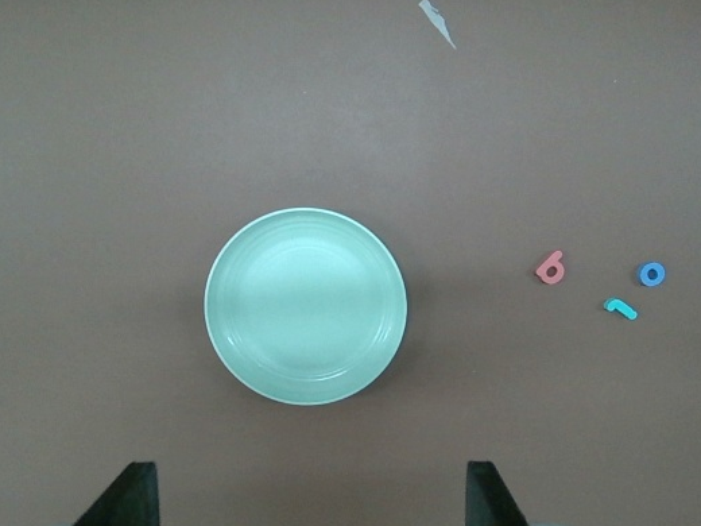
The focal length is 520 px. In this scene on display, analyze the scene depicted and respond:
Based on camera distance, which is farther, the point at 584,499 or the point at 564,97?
the point at 584,499

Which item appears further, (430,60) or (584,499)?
(584,499)

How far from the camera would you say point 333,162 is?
1.704ft

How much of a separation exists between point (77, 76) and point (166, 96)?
0.289 ft

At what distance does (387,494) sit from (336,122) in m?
0.397

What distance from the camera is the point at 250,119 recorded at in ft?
1.683

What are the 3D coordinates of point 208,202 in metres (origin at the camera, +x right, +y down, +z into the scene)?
(-0.142, -0.060, 0.523)

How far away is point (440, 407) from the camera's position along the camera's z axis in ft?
1.808

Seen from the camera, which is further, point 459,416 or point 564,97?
point 459,416

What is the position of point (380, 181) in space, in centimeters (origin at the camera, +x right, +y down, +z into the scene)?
(3.0, -8.1, 52.2)

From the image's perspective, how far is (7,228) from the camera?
524 mm

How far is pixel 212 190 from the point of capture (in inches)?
20.53

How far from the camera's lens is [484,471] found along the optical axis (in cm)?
13.9

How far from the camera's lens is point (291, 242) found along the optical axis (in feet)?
1.721

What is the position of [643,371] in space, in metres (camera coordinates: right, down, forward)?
(0.309, 0.115, 0.548)

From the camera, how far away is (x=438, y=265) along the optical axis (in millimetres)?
533

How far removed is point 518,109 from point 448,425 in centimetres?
33.1

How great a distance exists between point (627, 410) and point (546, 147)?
0.292m

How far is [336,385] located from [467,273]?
0.175 meters

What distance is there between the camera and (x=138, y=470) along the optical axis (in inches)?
5.60

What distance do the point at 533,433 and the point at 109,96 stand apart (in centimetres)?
55.4
